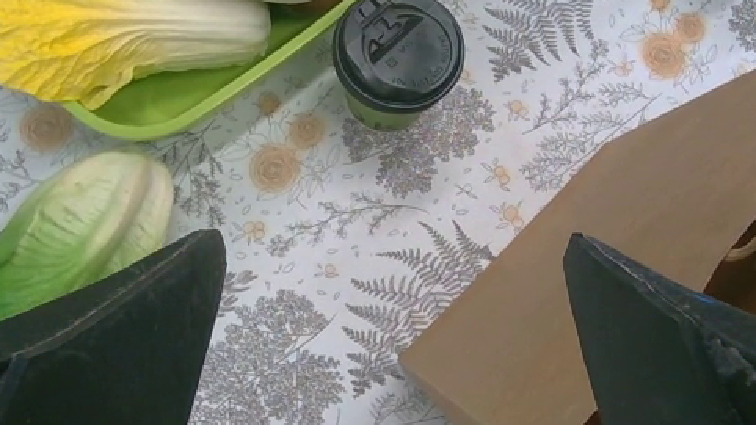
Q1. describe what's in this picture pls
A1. Two dark gripper fingers are open over a floral-patterned surface with leafy cabbages, a green tray, a cup with a black lid and a brown paper bag or cardboard item.

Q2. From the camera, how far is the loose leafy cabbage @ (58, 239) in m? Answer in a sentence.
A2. The camera sees the loose leafy cabbage @ (58, 239) at a depth of 0.383 meters.

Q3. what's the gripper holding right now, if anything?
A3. nothing, it's empty

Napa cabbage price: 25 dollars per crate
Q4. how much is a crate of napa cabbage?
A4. A crate of napa cabbage is 25 dollars.

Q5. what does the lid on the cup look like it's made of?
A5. black plastic

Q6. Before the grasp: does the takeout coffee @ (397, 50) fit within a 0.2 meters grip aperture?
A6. Yes

